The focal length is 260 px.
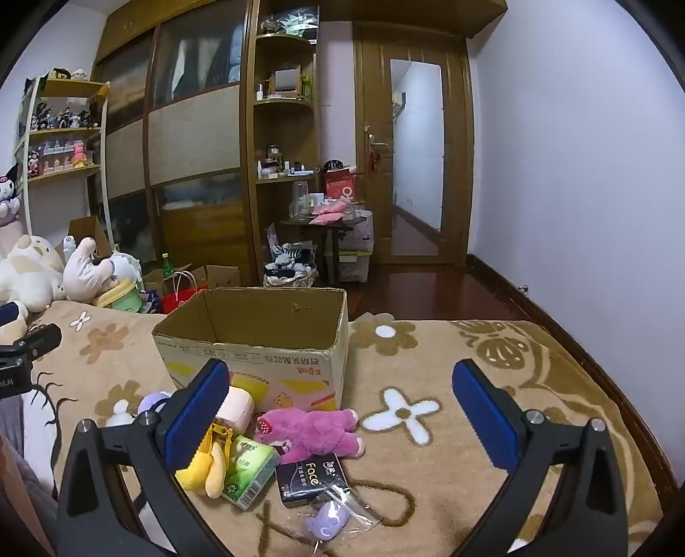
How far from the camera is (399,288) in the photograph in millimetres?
1718

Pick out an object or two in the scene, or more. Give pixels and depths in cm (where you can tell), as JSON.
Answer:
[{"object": "pink bear", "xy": [311, 430], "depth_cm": 23.9}, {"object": "flowered blanket", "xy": [428, 493], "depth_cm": 19.1}, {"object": "empty box", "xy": [257, 343]}]

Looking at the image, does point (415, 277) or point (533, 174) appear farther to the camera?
point (415, 277)

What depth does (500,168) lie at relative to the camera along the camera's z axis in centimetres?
145.8

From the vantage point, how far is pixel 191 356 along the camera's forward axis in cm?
27.5

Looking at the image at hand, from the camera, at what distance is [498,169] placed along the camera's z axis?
1.492 m

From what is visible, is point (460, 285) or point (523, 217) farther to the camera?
point (460, 285)

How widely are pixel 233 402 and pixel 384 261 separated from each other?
189.6cm

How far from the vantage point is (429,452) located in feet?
0.778

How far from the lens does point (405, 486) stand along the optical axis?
0.664ft

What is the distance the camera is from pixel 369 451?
24.9 cm

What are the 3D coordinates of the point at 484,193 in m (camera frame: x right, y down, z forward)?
(1.105, -0.704, 1.746)

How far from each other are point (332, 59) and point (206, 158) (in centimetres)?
120.6

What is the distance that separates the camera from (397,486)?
20.4 cm

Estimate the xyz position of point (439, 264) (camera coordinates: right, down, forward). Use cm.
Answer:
(82.2, -16.7, 210.2)

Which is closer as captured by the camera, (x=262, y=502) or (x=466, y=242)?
(x=262, y=502)

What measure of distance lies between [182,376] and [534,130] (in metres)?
1.801

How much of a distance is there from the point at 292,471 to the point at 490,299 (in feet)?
5.545
